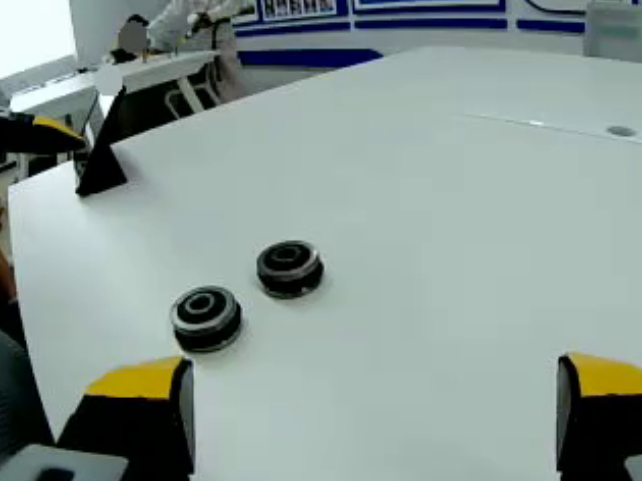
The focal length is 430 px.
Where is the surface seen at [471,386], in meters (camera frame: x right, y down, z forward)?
(0.070, 0.074, 0.194)

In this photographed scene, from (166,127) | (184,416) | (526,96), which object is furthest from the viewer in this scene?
(166,127)

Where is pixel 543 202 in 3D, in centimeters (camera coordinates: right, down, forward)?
(18.4, -2.6, 32.5)

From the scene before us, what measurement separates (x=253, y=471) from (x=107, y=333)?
0.493ft

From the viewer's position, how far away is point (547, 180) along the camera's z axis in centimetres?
35.7

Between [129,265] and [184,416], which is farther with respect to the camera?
[129,265]

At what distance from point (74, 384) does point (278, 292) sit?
147 millimetres

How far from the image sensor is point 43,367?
0.236 m

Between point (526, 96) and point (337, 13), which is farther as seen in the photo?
point (337, 13)

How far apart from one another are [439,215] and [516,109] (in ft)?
1.070

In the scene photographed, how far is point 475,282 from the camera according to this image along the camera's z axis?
26.0 cm

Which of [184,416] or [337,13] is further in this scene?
[337,13]

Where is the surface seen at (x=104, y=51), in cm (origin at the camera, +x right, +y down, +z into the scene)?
(-216.3, -169.8, 353.0)

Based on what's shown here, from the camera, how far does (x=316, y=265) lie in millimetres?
279

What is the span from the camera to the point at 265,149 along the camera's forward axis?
54.0 cm

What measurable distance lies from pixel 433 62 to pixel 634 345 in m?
0.896

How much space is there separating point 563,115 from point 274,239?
0.431 m

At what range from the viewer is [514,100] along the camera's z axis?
0.583 m

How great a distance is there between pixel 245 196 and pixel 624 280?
0.340 m

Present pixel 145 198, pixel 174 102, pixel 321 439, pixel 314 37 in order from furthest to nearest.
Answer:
pixel 314 37, pixel 174 102, pixel 145 198, pixel 321 439

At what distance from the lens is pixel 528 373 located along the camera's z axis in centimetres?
19.1

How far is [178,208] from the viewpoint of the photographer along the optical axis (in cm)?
42.3

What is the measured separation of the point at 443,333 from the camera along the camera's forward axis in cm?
22.9
